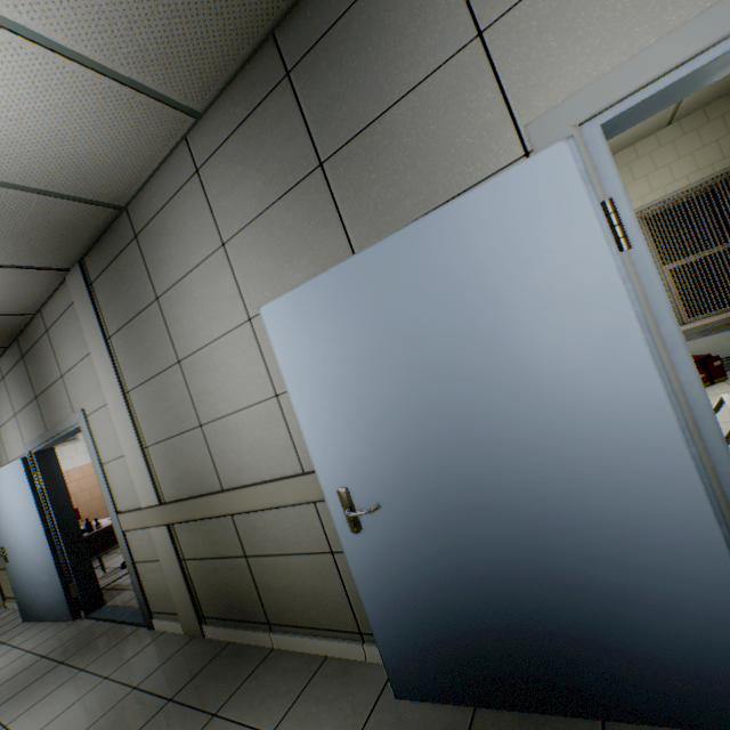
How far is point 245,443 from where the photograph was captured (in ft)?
7.84

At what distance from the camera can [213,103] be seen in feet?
6.82

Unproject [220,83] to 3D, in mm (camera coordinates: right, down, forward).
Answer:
(-777, -1514, 1965)

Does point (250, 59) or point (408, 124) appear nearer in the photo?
point (408, 124)

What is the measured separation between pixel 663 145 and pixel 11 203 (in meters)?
6.93

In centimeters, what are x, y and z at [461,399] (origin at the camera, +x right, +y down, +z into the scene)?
(38, 14, 145)

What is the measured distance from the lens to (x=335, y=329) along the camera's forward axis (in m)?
1.66

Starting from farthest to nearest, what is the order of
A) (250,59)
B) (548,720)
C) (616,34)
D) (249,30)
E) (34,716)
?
1. (34,716)
2. (250,59)
3. (249,30)
4. (548,720)
5. (616,34)

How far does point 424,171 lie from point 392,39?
1.85ft

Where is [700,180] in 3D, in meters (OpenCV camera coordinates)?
(4.25, -2.33, 4.62)

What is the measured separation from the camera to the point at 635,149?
4.99 metres

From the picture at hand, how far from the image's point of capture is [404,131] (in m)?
1.56

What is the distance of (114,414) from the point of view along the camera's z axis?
3168 mm

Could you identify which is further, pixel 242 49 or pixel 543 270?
pixel 242 49

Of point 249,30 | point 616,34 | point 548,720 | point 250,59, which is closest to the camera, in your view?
point 616,34

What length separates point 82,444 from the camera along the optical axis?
301 inches

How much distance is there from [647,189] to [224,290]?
580 centimetres

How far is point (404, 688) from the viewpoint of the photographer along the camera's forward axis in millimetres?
1736

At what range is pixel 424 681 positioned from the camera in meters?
1.68

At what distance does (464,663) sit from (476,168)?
207 cm

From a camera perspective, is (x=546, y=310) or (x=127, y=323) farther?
(x=127, y=323)

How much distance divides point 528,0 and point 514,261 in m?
0.90

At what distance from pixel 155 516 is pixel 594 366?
3.33 metres
